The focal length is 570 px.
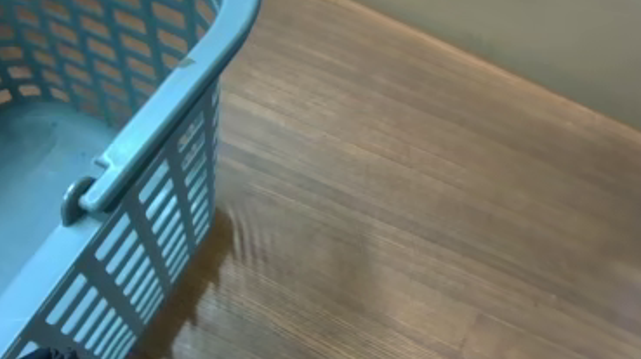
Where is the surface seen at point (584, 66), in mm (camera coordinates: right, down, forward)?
(291, -124, 600)

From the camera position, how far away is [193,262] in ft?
1.681

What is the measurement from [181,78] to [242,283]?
0.929ft

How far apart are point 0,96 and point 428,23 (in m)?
0.452

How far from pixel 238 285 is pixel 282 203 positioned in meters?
0.089

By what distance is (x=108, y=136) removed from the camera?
0.537 meters

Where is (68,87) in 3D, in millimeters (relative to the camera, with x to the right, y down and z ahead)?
(-222, -81, 511)

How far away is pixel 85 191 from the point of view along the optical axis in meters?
0.229

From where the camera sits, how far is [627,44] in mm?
555

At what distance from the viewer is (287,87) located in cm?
61.3

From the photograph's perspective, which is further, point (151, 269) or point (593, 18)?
point (593, 18)

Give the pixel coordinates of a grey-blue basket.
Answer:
(155, 127)

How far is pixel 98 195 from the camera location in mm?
228

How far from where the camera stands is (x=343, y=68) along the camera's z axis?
631 millimetres

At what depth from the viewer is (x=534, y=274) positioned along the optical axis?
0.523 metres

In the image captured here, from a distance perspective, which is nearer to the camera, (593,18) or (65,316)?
(65,316)

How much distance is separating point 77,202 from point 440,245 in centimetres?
37.6
